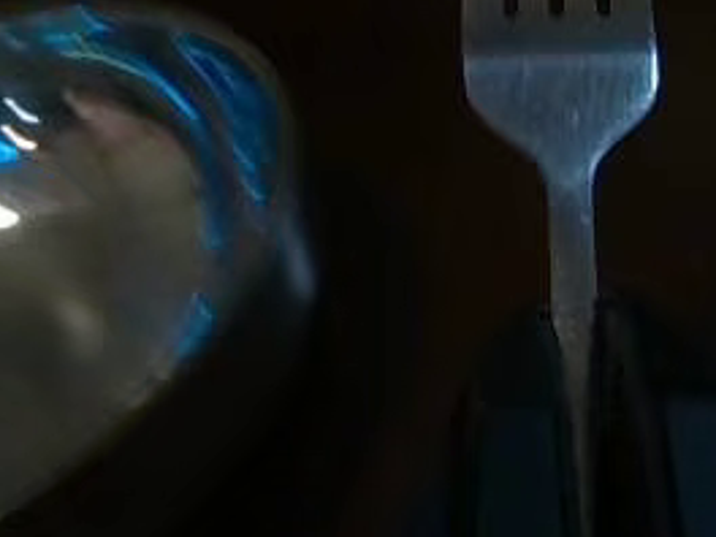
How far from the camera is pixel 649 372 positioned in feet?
0.286

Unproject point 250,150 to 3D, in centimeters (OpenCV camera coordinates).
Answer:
(-2.2, -2.5, 23.3)

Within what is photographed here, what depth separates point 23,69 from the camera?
0.897 ft

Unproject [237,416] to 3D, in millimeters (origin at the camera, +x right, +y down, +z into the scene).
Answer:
(-22, 27, 212)

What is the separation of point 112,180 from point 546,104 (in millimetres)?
162

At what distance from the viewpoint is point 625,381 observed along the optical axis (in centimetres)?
8.7

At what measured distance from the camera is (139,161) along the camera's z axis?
26.0 cm

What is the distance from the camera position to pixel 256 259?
0.204 m

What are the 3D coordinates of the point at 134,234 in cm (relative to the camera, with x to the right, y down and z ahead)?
(-5.0, -0.8, 25.6)

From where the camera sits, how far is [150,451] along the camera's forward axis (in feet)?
0.616

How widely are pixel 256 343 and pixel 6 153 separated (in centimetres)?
10.3

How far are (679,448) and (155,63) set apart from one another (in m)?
0.204

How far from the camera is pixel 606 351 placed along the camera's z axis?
3.70 inches

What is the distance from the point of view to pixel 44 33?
10.69 inches

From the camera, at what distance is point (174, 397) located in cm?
18.6

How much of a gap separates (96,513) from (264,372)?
0.044m

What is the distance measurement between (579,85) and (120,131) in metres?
0.164

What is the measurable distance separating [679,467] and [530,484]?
0.011m
